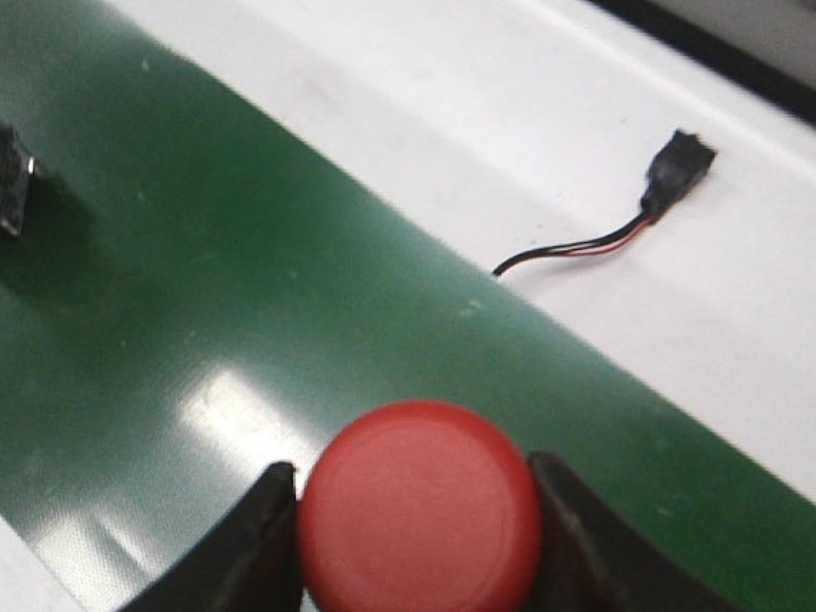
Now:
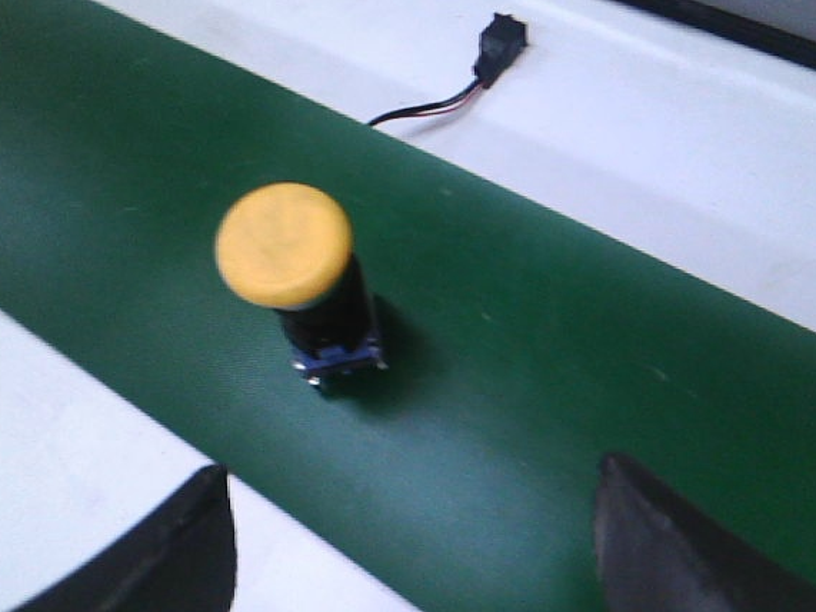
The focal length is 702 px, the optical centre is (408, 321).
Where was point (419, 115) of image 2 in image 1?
[563, 254]
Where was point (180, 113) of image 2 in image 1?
[279, 242]
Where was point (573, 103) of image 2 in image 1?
[764, 264]
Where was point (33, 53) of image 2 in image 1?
[86, 116]
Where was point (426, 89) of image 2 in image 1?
[572, 211]
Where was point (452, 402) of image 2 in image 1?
out of view
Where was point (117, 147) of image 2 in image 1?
[188, 279]
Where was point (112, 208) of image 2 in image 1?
[172, 372]
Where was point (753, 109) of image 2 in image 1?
out of view
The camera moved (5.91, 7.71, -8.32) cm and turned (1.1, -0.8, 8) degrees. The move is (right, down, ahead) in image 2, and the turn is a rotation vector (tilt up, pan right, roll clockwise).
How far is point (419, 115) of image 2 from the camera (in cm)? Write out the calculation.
In image 1: (563, 254)
Lens distortion: small
Corrected for the turn = (563, 254) rotated by (-1.1, 0.8, -8) degrees = (563, 246)
Shift in x = 563 - 419 = 144 px
Pixels from centre = 563 - 408 = 155 px
Depth = (focal length * move right - pixels from centre * move ahead) / shift = (702 * 5.91 - 155 * (-8.32)) / 144 = (4148.82 - (-1289.6)) / 144 = 5438.42 / 144 = 37.8 cm
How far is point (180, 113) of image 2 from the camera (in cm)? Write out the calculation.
In image 1: (279, 242)
Lens distortion: small
Corrected for the turn = (279, 242) rotated by (-1.1, 0.8, -8) degrees = (281, 274)
Shift in y = 274 - 113 = 161 px
Pixels from centre = 274 - 321 = -47 px
Depth = (focal length * move down - pixels from centre * move ahead) / shift = (702 * 7.71 - (-47) * (-8.32)) / 161 = (5412.42 - 391.04) / 161 = 5021.38 / 161 = 31.2 cm
